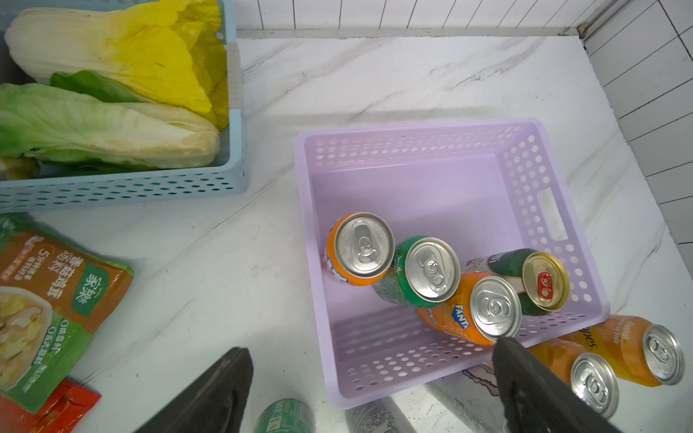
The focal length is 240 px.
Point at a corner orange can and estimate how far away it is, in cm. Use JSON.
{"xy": [359, 247], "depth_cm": 20.9}
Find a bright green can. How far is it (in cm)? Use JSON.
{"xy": [419, 281], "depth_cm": 21.4}
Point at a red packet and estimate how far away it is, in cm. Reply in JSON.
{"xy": [70, 400], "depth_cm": 22.5}
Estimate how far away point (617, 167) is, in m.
0.467
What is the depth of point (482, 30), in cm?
46.7
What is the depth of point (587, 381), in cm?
22.8
